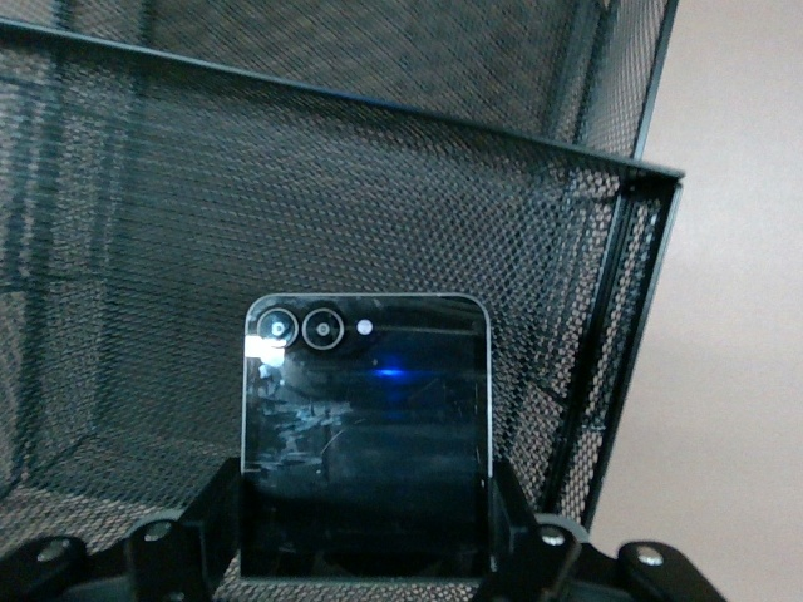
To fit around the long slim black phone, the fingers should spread 7.3 cm.
